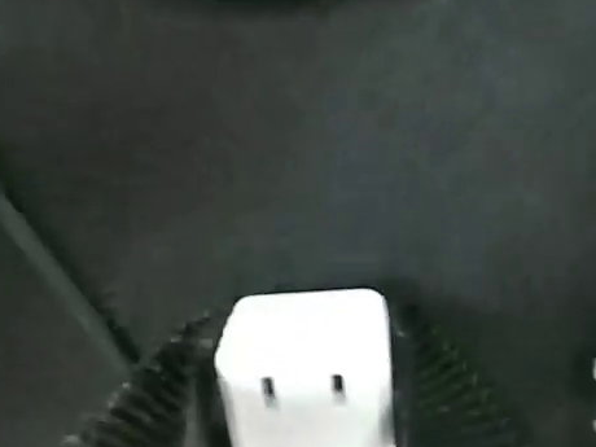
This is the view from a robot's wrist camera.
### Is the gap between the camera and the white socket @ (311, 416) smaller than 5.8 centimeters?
nope

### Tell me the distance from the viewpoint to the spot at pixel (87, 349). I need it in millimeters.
126 millimeters

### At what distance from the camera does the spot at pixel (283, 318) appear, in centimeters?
11.1 centimeters

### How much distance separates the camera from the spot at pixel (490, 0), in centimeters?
10.7 centimeters

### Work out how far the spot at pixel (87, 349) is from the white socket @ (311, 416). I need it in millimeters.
52 millimeters

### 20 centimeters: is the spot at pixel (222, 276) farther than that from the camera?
nope

